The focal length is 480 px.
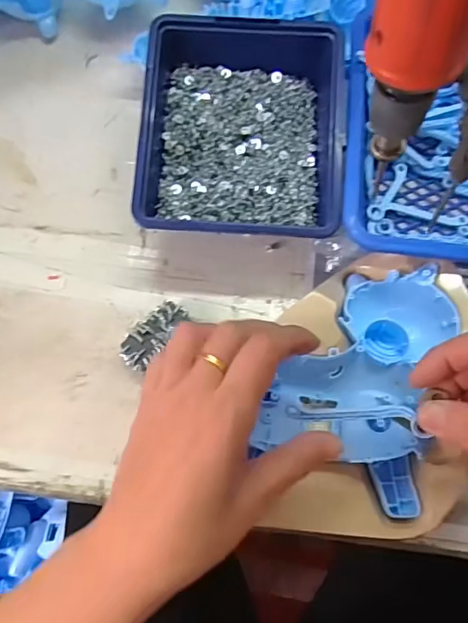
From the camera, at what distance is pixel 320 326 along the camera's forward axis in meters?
0.308

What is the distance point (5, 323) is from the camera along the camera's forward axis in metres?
0.360

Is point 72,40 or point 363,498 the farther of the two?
point 72,40

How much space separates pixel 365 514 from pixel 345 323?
0.116 m

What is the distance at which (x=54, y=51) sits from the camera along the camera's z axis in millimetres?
449

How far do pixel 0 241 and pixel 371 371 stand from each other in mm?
297

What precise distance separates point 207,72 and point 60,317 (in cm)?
22.3

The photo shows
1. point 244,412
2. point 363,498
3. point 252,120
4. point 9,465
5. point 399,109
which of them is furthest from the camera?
point 252,120

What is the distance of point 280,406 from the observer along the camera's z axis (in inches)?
12.12

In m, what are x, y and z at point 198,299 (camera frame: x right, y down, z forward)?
(-0.027, -0.009, 0.367)

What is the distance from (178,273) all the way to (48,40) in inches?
10.62

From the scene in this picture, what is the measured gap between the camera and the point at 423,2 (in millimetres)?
141

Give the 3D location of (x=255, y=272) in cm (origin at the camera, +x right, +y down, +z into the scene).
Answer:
(1.6, -3.1, 37.6)

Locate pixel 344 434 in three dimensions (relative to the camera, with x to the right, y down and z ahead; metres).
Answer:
(0.070, 0.078, 0.305)

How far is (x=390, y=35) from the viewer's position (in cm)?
15.5

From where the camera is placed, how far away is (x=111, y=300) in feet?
1.192

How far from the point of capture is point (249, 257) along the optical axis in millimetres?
381

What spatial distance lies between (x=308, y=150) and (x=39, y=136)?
233 mm

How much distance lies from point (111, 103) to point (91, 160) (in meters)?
0.062

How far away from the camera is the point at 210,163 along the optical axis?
14.47 inches

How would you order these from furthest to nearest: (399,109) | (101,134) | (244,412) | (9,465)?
1. (101,134)
2. (9,465)
3. (244,412)
4. (399,109)

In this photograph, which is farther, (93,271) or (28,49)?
(28,49)

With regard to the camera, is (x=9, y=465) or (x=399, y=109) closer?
(x=399, y=109)
